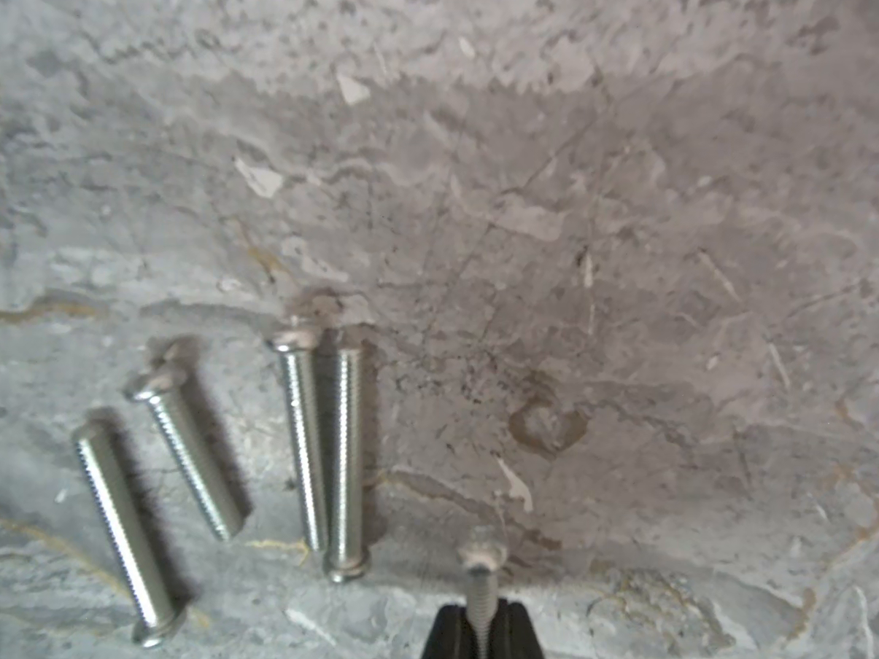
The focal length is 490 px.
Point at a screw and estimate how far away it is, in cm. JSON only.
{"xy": [160, 618], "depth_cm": 10.0}
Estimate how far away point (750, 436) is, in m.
0.10
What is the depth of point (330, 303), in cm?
8.4
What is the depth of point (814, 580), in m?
0.11
